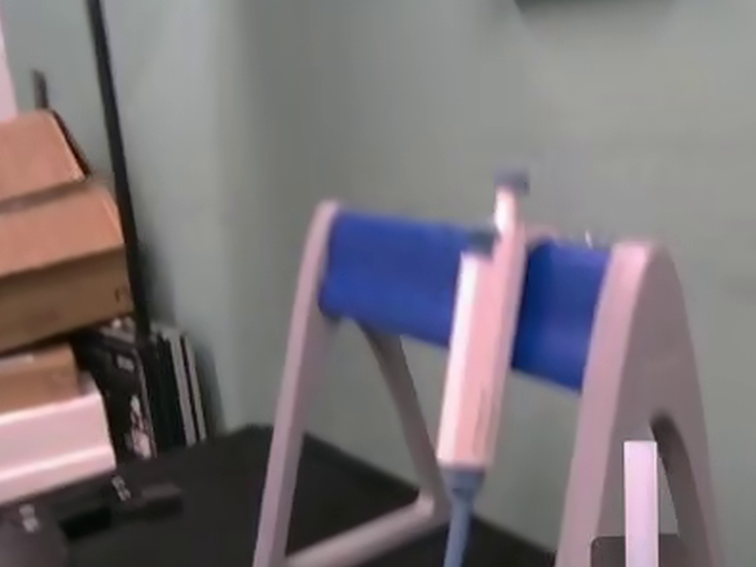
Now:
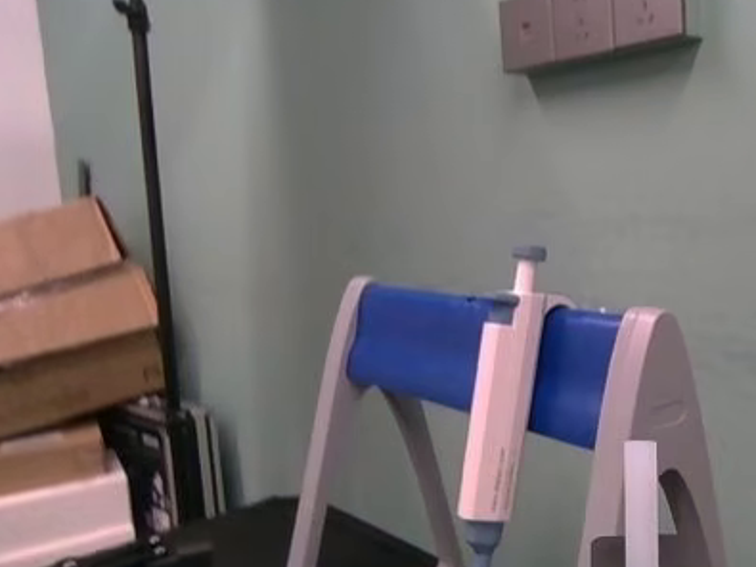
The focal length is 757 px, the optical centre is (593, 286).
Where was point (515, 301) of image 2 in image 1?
[496, 235]
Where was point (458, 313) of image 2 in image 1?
[435, 245]
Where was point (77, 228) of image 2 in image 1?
[34, 145]
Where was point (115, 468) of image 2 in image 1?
[91, 390]
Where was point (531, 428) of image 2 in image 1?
[514, 365]
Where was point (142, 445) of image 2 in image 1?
[117, 367]
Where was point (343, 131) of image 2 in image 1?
[312, 42]
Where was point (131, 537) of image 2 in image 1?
[109, 462]
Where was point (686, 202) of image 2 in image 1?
[675, 123]
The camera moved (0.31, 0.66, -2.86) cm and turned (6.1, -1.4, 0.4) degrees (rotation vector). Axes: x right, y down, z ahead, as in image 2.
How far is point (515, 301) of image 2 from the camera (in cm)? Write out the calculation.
Same point in image 1: (496, 235)
Lens distortion: small
With the camera's turn undone = (496, 235) rotated by (-6.1, 1.4, -0.4) degrees = (515, 316)
Shift in y = 316 - 301 = 15 px
Pixels from centre = 316 - 286 = 30 px
Depth = (focal length · move down - pixels from centre · move ahead) / shift = (757 · 0.66 - 30 · (-2.86)) / 15 = (499.62 - (-85.8)) / 15 = 585.42 / 15 = 39.0 cm
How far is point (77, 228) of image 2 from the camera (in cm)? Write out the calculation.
Same point in image 1: (34, 145)
Lens distortion: small
With the camera's turn undone = (34, 145) rotated by (-6.1, 1.4, -0.4) degrees = (69, 232)
Shift in x = 69 - 77 = -8 px, too small to triangulate
Estimated depth ≈ 161.3 cm
